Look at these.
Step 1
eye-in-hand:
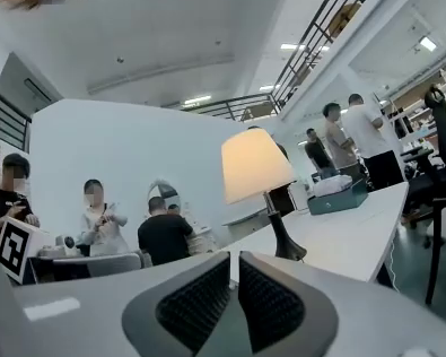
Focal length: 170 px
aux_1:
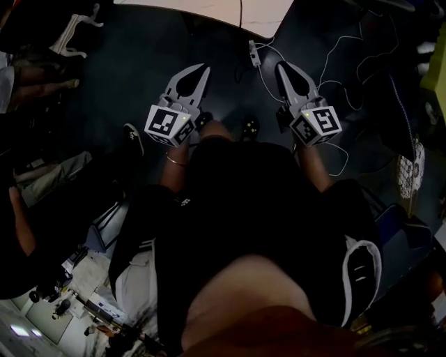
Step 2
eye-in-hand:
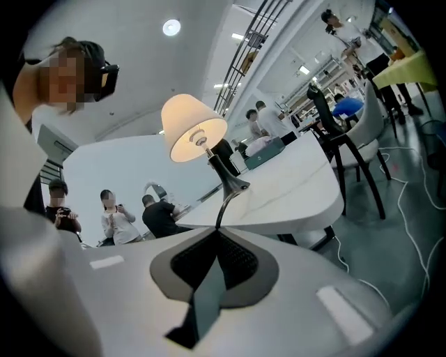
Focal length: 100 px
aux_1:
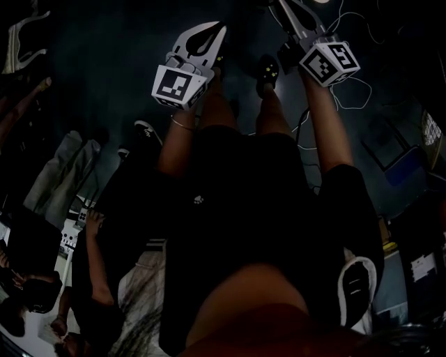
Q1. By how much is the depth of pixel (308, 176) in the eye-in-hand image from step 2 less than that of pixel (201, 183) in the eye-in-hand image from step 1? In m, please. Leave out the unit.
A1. 2.34

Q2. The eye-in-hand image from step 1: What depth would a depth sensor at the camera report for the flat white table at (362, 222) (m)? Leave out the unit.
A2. 0.41

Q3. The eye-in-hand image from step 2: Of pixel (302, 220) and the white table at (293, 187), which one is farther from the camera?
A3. white table at (293, 187)

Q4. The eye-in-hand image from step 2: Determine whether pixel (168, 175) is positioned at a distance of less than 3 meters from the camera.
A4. Yes

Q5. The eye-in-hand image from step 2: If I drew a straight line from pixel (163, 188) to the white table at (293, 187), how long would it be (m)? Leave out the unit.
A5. 2.27

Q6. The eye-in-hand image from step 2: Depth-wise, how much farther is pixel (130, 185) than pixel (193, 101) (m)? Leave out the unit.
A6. 1.47

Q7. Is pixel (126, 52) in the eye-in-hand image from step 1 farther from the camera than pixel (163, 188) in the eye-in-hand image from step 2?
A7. Yes

